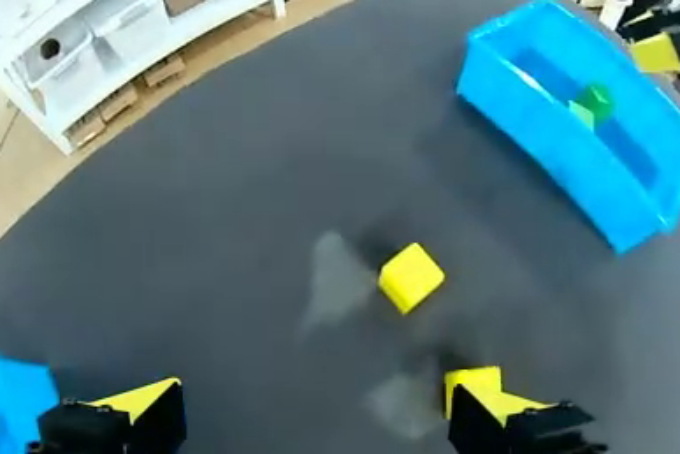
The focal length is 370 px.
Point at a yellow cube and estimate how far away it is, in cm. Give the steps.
Location: (410, 277)
Endpoints: (392, 257), (426, 296)
Span in pixels = sqrt((426 - 392)^2 + (296 - 257)^2) = 52 px
True span: about 3.2 cm
Depth = focal length * true span / span in pixels = 370 * 3.2 / 52 = 22.8 cm
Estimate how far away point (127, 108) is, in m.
1.29
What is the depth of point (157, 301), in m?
0.27
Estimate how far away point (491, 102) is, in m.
0.28
